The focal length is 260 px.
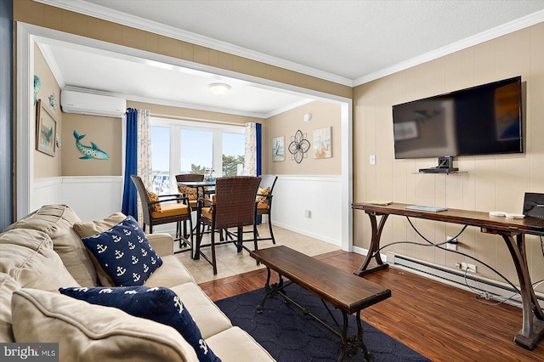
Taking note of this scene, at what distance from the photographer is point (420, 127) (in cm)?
288

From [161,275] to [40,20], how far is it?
2.11 metres

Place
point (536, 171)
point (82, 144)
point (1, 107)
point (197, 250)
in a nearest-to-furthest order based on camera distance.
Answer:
point (1, 107) → point (536, 171) → point (197, 250) → point (82, 144)

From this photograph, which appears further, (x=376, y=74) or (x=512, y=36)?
(x=376, y=74)

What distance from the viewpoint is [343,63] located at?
10.4 feet

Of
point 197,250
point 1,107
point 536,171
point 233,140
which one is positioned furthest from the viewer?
point 233,140

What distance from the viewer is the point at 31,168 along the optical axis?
1969mm

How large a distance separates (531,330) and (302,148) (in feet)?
12.2

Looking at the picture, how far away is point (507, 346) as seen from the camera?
1.72 meters

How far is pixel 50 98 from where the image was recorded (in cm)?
326

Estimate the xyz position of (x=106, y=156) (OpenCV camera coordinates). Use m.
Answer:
(-2.79, -0.41, 4.38)

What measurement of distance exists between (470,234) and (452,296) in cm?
64

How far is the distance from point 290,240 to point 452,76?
3.08 meters

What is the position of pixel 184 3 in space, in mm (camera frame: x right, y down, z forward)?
(-693, -1410, 2064)

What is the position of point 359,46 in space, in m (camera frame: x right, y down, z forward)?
(0.93, -1.42, 2.73)

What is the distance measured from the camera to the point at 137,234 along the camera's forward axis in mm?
1681

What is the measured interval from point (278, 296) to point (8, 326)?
2.09 m

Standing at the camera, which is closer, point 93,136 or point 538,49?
point 538,49

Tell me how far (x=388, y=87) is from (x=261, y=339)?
10.3ft

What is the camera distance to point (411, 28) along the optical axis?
7.87 ft

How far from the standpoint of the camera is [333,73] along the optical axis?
3.49 metres

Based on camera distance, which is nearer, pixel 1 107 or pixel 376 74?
pixel 1 107

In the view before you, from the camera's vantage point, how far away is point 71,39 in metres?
2.04
